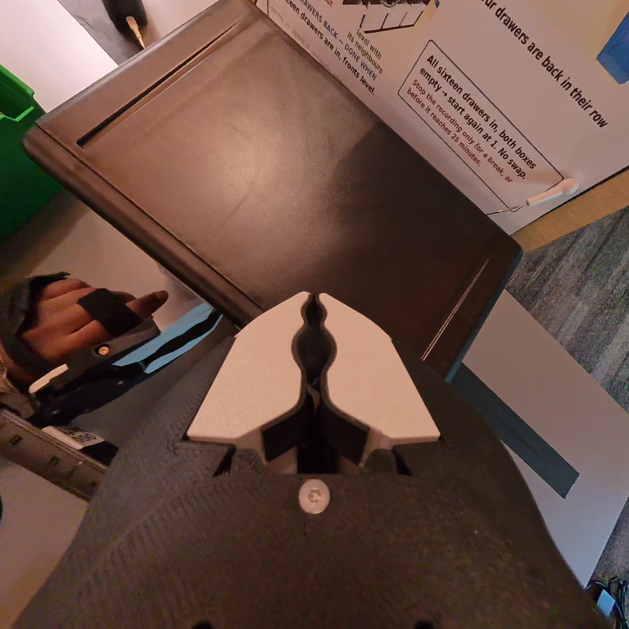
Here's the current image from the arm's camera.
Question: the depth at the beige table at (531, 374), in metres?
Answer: 0.419 metres

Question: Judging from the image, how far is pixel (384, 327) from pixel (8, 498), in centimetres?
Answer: 42.6 centimetres

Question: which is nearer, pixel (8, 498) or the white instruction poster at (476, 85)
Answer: the white instruction poster at (476, 85)

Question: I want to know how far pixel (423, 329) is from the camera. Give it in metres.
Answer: 0.159 metres

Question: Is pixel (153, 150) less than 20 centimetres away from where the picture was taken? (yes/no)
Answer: yes

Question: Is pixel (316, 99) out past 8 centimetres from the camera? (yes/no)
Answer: yes

